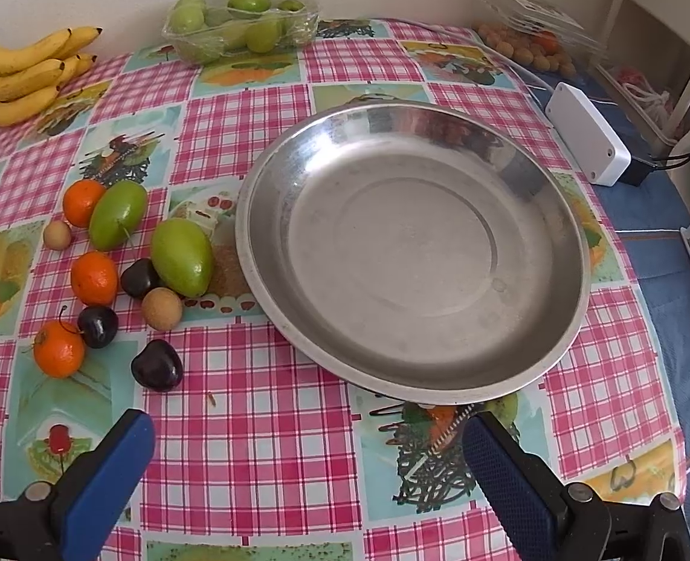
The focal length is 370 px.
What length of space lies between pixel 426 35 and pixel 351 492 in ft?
1.71

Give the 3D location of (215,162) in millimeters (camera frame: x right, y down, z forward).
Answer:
(-104, -98, 281)

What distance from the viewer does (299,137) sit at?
25.5cm

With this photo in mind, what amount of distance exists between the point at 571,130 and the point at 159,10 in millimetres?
542

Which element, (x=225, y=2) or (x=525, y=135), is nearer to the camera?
(x=525, y=135)

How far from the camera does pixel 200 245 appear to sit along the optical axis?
20.8cm

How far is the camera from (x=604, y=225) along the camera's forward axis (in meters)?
0.27

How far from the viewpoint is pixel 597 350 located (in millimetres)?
213

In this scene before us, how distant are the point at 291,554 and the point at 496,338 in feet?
0.56

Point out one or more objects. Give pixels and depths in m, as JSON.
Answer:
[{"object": "round steel dish", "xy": [412, 252], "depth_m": 0.244}, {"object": "small orange tangerines", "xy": [93, 277], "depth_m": 0.195}]

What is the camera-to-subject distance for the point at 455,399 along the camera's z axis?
16.6cm

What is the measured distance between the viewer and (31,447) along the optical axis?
16.0 centimetres

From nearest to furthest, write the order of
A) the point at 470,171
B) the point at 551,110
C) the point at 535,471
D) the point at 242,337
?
the point at 535,471 → the point at 242,337 → the point at 470,171 → the point at 551,110

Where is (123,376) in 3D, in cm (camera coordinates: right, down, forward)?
(-13.5, 5.8, 19.3)

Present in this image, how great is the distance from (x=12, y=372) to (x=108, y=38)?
485 millimetres

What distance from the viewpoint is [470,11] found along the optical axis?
428 millimetres

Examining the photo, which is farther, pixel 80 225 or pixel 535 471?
pixel 80 225

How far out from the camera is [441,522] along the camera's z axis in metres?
0.16
